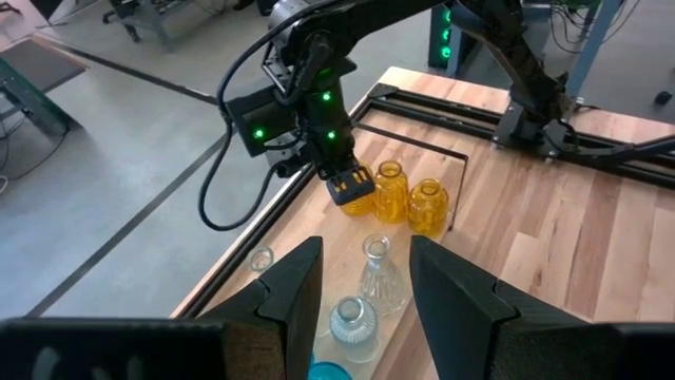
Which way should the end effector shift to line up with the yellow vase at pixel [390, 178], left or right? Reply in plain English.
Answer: The lateral correction needed for the yellow vase at pixel [390, 178] is to the right.
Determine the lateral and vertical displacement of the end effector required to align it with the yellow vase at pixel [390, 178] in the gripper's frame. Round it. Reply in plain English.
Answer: To line the gripper up with the yellow vase at pixel [390, 178] in its own frame, it should move 0.07 meters to the right and 0.10 meters down.
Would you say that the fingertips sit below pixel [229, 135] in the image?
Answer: Yes.
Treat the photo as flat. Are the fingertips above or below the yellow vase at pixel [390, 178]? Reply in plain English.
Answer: In the photo, the fingertips are below the yellow vase at pixel [390, 178].
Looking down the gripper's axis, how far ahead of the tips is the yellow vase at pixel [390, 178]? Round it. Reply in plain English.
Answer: Depth-wise, along the approach, the yellow vase at pixel [390, 178] lies in front of the fingers by 0.40 meters.
